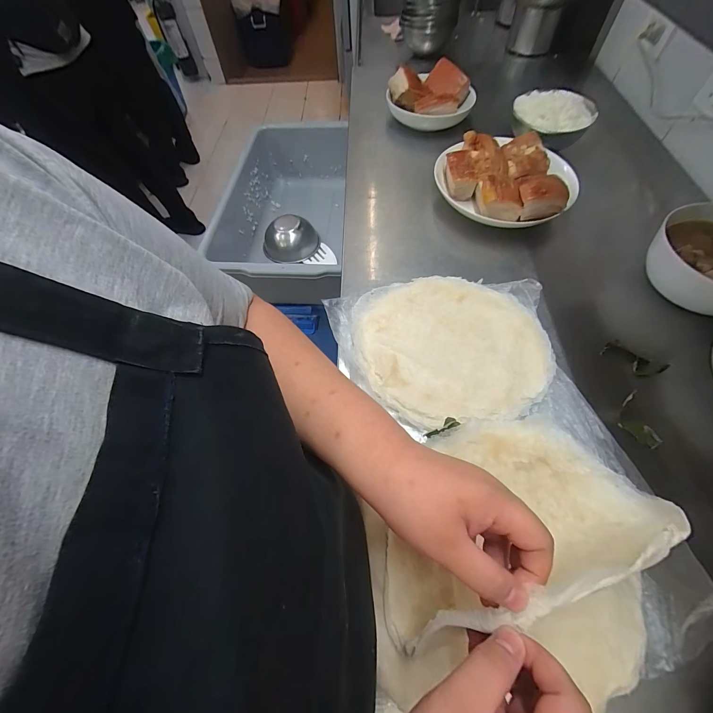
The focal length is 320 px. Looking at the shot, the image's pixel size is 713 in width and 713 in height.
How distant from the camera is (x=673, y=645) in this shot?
0.963 feet

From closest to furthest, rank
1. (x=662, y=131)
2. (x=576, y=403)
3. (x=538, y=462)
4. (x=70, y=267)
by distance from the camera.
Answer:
(x=70, y=267) < (x=538, y=462) < (x=576, y=403) < (x=662, y=131)

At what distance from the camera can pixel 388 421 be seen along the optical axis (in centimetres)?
25.3

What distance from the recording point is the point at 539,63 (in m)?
0.994

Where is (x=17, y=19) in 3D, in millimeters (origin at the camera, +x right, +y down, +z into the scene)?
(-889, -885, 846)

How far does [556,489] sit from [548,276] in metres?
0.399

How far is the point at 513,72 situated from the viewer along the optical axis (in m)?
1.004

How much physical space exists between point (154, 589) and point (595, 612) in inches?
14.43

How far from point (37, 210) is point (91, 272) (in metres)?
0.031

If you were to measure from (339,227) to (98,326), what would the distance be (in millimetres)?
1042

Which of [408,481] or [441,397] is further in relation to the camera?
[441,397]

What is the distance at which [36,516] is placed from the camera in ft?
0.360

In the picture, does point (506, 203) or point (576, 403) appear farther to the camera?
point (506, 203)

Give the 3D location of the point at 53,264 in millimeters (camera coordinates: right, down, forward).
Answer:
(-133, -41, 142)

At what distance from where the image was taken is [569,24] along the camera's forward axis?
3.041 ft

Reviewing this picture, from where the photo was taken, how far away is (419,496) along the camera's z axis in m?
0.205

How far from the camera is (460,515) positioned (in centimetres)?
19.7

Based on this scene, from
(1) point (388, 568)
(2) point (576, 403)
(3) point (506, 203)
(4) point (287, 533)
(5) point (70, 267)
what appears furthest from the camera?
(3) point (506, 203)

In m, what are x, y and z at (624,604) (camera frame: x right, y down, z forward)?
(0.247, 0.228, 0.298)

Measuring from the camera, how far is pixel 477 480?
0.213m

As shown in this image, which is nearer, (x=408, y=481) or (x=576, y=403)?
(x=408, y=481)

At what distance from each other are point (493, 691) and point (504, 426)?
0.238 meters

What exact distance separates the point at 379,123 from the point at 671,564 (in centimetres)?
94.7
